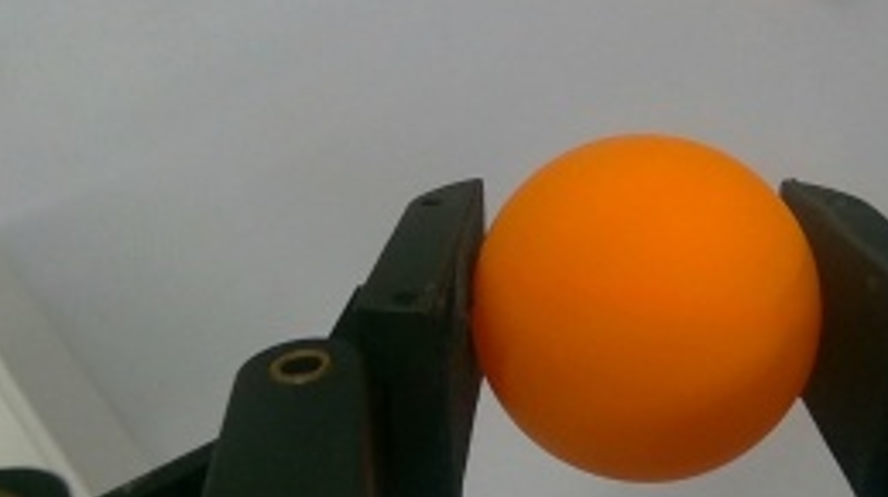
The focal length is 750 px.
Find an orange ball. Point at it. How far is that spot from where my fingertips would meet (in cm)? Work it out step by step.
Where the fingertips would meet: pixel (623, 275), depth ≈ 11.2 cm
Orange ball: pixel (649, 317), depth ≈ 7.8 cm
Ahead = object depth - fingertip depth = 7.8 - 11.2 = -3.4 cm
Right of the fingertips ≈ -0.1 cm
Down from the fingertips ≈ 0.2 cm
Total distance = √(ahead² + right² + down²) = √((-3.4)² + (-0.1)² + 0.2²) = 3.4 cm
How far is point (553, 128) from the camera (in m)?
0.301
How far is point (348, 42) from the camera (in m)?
0.305
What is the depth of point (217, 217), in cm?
26.6
